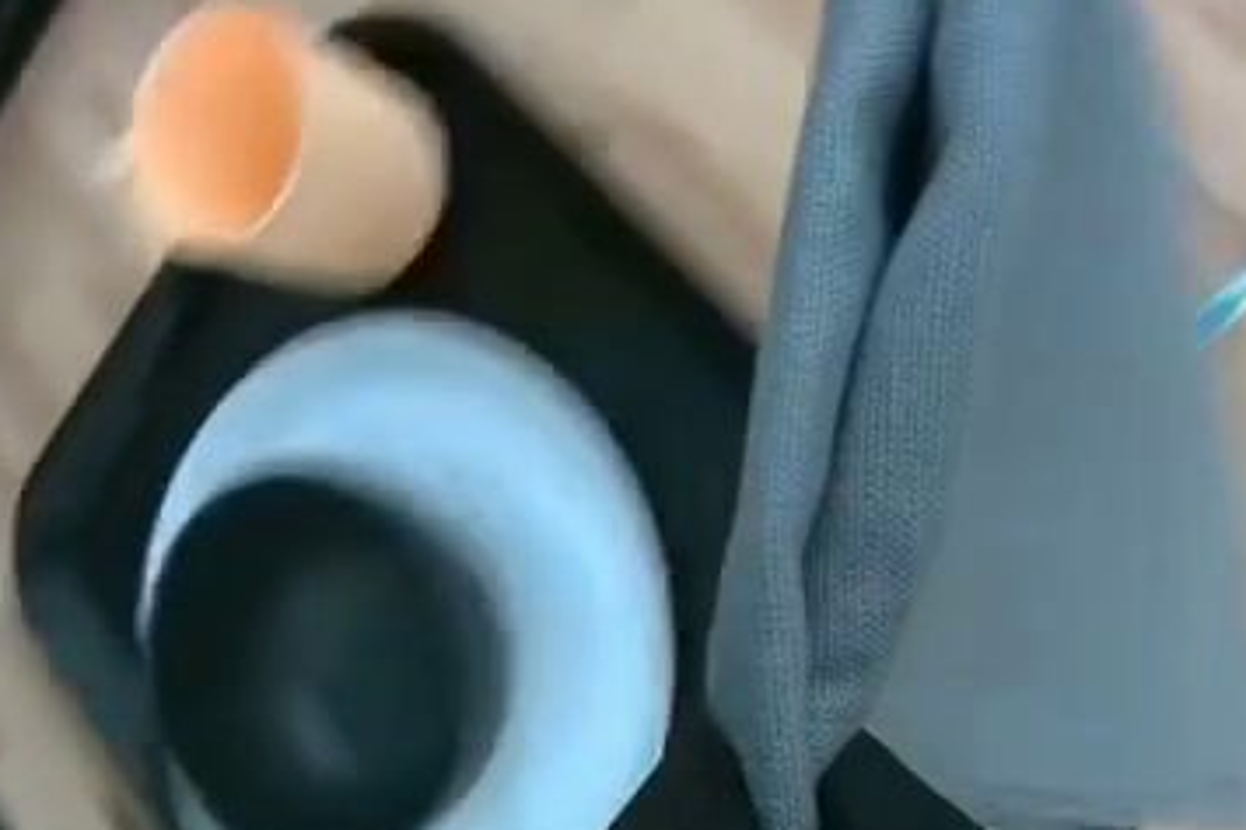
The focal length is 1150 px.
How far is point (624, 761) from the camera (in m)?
0.434
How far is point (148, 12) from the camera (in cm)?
54.2
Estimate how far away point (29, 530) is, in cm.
55.0
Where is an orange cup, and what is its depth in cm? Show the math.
Position in the image: (222, 166)
Edges: (135, 108), (443, 189)
Apparent size = √((443 − 135)² + (189 − 108)²) = 318 px
True size ≈ 11.3 cm
Distance from the camera = focal length × true size ÷ apparent size = 1150 × 11.3 ÷ 318 = 40.9 cm
